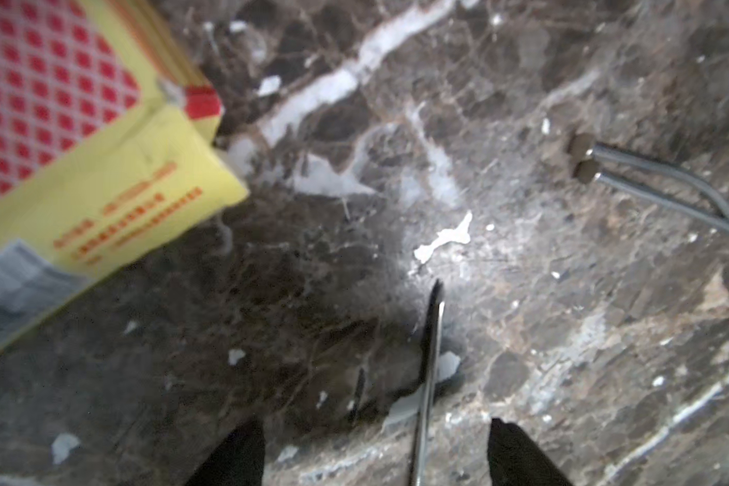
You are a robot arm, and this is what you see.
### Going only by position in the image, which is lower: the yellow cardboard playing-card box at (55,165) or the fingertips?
The fingertips

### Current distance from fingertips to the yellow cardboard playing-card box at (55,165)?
Roughly 3.5in

